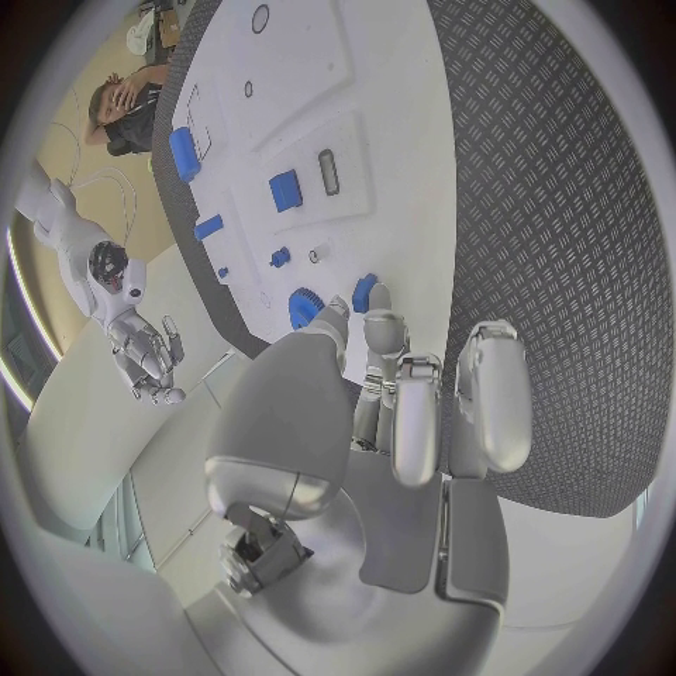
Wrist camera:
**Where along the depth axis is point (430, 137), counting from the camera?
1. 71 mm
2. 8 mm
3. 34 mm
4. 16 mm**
1.

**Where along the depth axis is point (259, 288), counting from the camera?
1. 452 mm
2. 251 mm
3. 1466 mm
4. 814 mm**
2.

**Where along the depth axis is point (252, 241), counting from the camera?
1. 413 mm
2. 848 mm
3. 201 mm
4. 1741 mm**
3.

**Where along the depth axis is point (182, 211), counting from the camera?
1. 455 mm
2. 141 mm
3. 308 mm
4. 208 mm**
3.

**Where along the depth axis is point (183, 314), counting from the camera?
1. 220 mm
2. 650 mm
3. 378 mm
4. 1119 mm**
4.

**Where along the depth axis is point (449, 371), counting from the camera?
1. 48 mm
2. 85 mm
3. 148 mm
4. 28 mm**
3.

